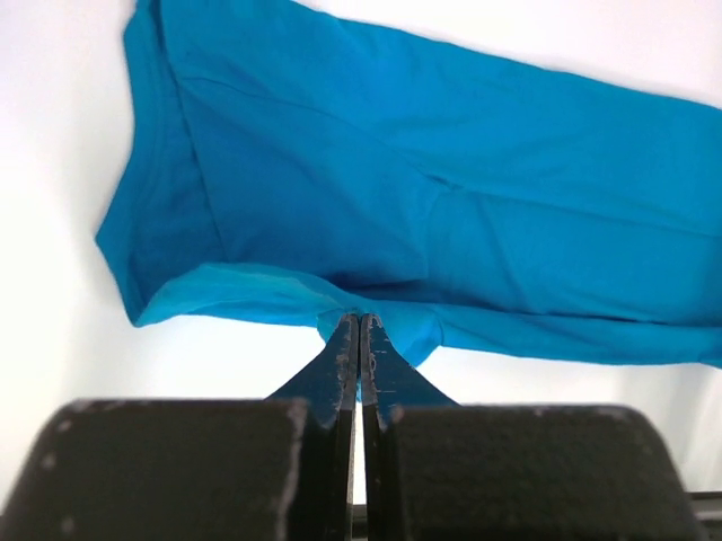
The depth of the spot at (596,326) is 41.9 centimetres.
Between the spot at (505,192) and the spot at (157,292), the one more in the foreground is the spot at (157,292).
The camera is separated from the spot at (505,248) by 37.8 centimetres.
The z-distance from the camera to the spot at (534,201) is 37.5 centimetres.
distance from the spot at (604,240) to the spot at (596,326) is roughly 8.3 centimetres
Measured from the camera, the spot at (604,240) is 40.1 centimetres away.
